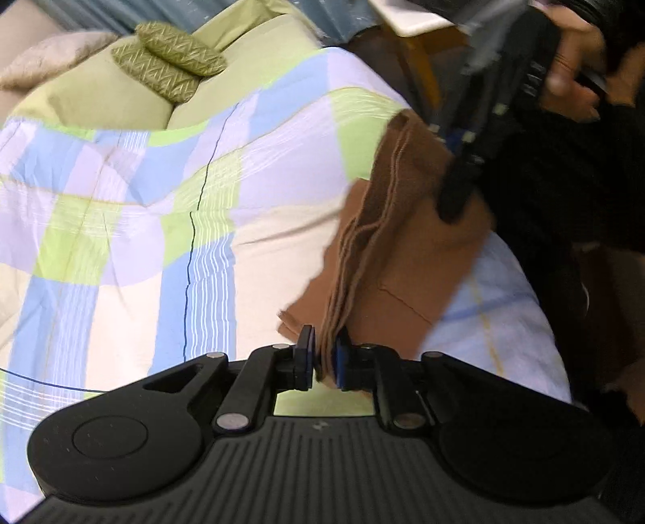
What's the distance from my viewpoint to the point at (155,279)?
Close to 0.380 m.
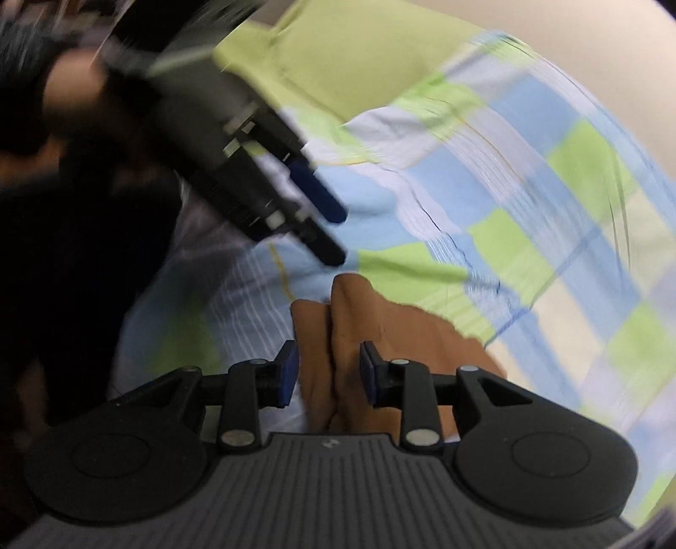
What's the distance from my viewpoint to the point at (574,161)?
Close to 0.438 m.
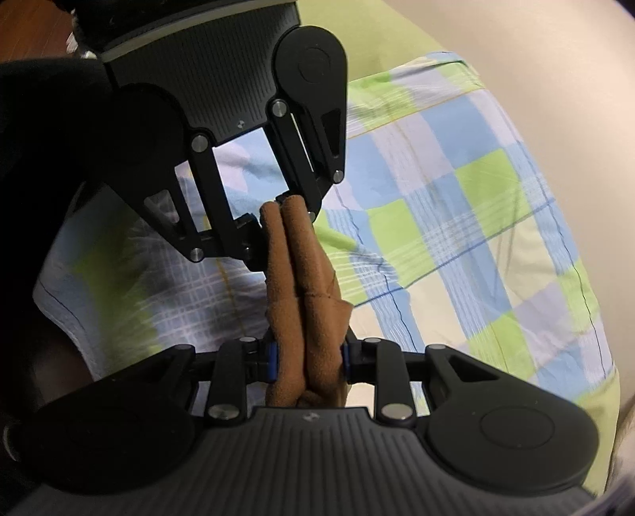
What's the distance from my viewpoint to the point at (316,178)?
Close to 0.144 m.
